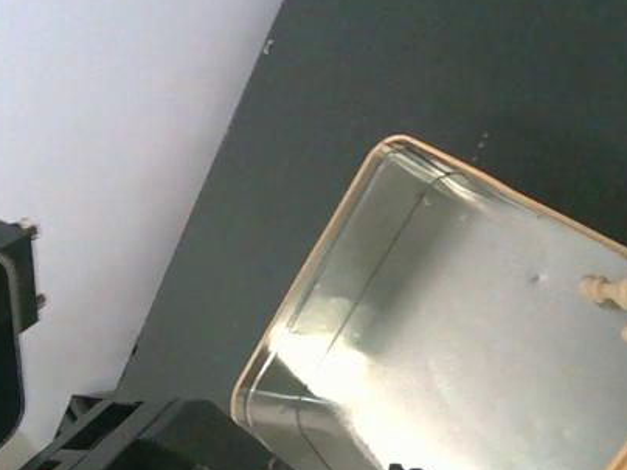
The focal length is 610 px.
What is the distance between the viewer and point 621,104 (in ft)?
0.95

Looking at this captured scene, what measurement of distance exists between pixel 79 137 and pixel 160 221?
0.368 ft

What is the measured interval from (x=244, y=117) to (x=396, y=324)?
0.864 ft

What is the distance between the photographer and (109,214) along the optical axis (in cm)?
58.3

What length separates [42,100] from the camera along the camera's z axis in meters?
0.52

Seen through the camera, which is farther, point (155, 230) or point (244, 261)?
point (155, 230)

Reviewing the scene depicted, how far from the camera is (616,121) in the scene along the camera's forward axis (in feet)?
0.95

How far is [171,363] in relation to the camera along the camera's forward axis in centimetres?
50.1

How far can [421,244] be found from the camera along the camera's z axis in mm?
345

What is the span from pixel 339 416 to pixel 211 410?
0.22 m

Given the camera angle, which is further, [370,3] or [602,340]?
[370,3]

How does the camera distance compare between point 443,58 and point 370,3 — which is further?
point 370,3

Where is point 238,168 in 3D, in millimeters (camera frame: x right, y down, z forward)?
(-62, -55, 512)

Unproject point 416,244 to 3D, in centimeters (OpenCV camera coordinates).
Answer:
(5.9, 0.6, 34.6)

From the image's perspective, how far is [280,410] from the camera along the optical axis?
0.36 metres

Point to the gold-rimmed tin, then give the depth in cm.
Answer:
(452,385), 30.4 cm

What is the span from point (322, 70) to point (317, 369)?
8.99 inches

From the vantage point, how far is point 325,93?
456 mm
